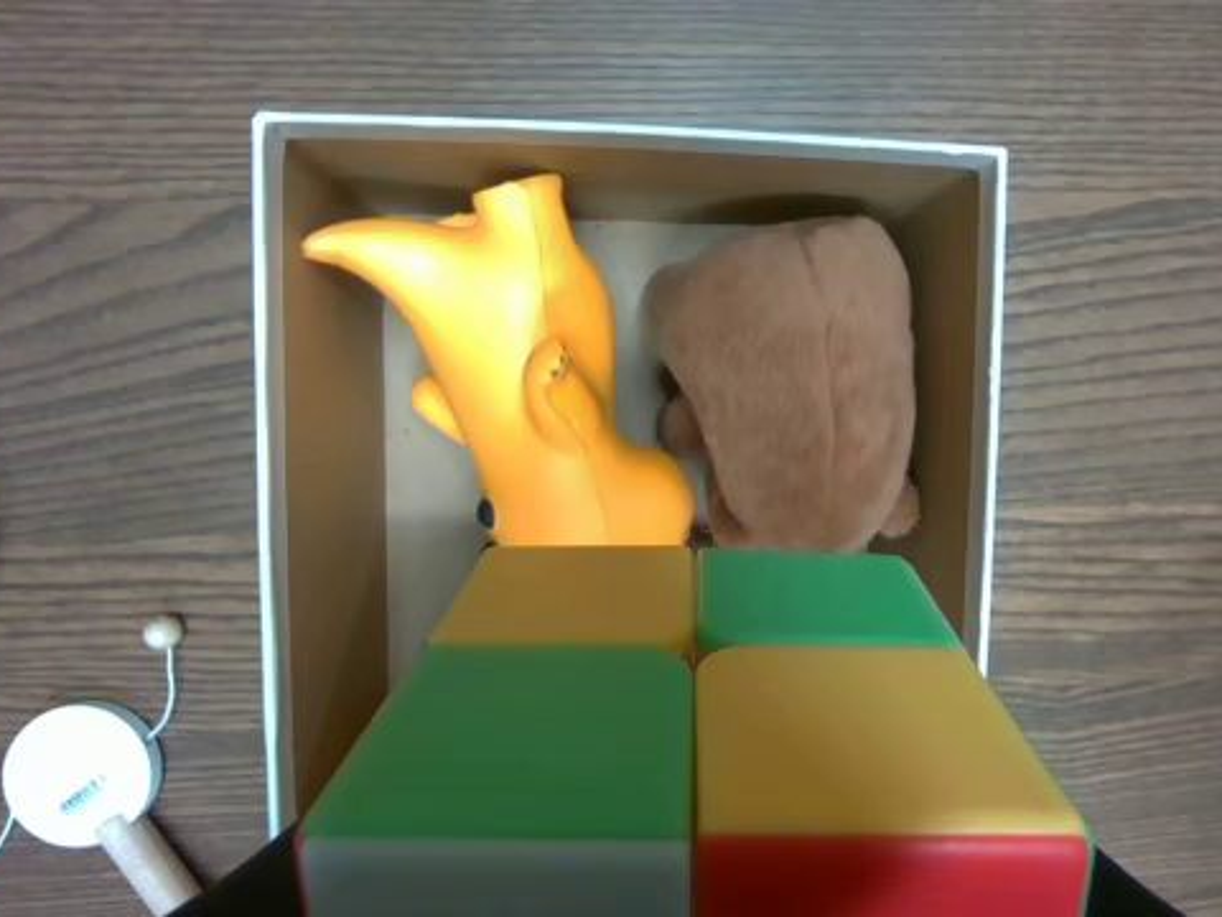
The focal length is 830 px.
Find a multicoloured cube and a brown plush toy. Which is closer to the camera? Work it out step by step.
Multicoloured cube: at (803, 780), depth ≈ 5.8 cm
Brown plush toy: at (780, 314), depth ≈ 22.7 cm
Depths: 5.8 < 22.7
Closer: multicoloured cube
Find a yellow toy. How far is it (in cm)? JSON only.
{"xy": [490, 278], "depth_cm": 22.9}
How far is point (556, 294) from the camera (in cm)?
23.4
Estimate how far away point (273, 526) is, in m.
0.20
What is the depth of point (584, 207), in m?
0.28
